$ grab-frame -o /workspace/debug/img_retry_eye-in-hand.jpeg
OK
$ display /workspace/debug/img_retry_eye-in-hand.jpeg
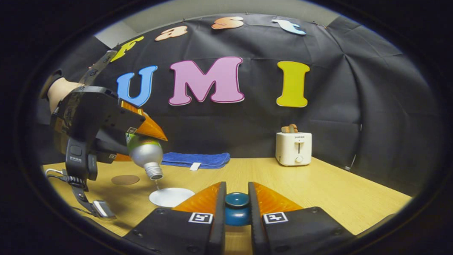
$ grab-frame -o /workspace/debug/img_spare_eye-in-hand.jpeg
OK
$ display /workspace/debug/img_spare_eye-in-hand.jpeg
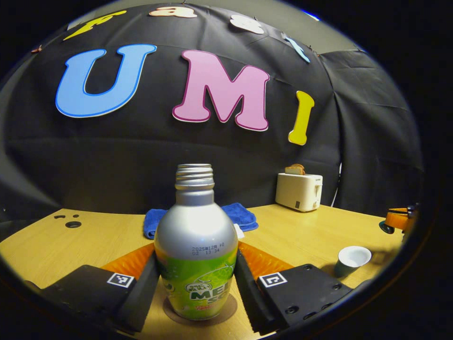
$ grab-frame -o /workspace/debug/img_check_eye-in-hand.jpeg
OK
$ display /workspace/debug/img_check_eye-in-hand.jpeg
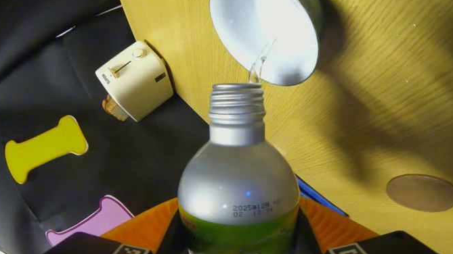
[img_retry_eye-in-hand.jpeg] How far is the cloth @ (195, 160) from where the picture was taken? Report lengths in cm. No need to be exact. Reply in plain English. The camera is 54 cm from the cloth @ (195, 160).
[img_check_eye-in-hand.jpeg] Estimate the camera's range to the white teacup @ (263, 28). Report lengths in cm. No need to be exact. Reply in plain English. Around 12 cm.
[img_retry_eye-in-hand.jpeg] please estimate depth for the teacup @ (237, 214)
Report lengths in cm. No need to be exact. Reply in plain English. I'd estimate 8 cm.
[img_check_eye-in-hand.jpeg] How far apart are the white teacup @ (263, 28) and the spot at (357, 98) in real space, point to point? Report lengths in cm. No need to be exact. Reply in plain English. 9 cm or so.
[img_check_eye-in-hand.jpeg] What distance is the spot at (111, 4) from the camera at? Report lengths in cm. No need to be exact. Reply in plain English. Approximately 51 cm.
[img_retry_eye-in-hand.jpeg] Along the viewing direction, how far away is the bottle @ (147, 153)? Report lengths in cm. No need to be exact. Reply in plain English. 17 cm or so.
